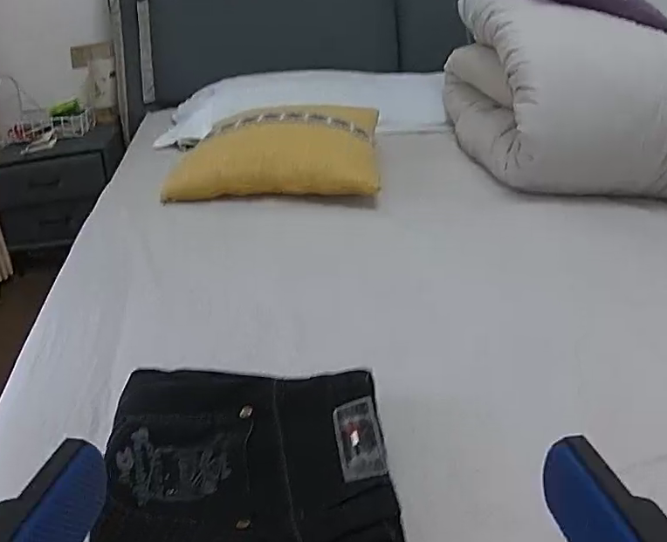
1. Out of the spot at pixel 15,264 and the spot at pixel 264,152, which one is the farther away?
The spot at pixel 15,264.
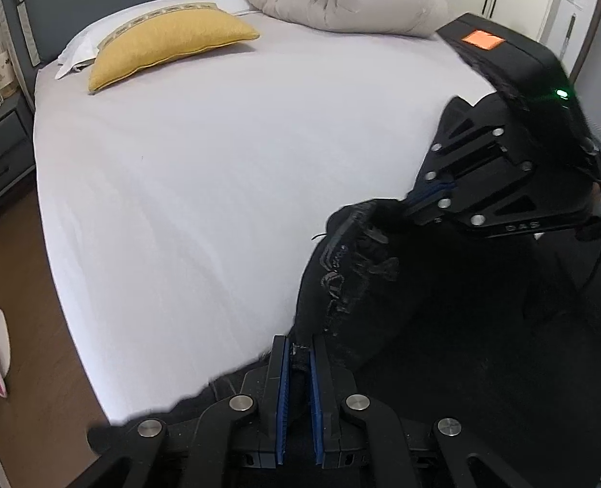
2. Out of the spot at pixel 220,197 and the spot at pixel 358,460, which one is the farther away?
The spot at pixel 220,197.
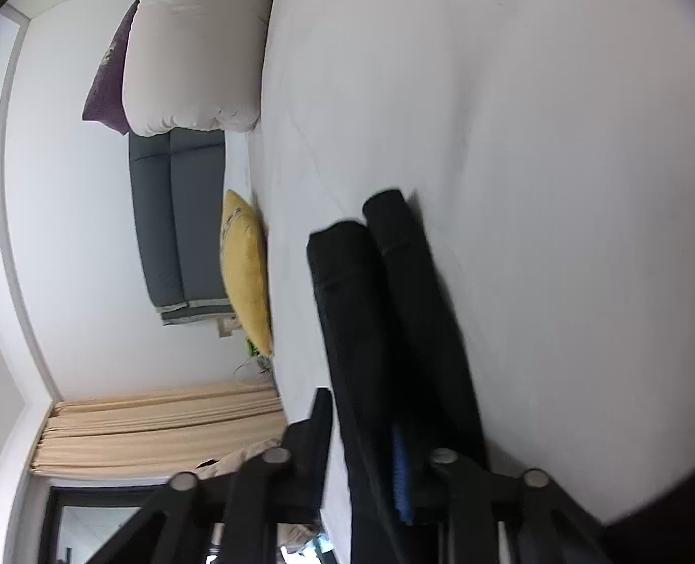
3. Out of the spot at pixel 166,360 and the spot at pixel 220,176, which one is the farther away?
The spot at pixel 166,360.
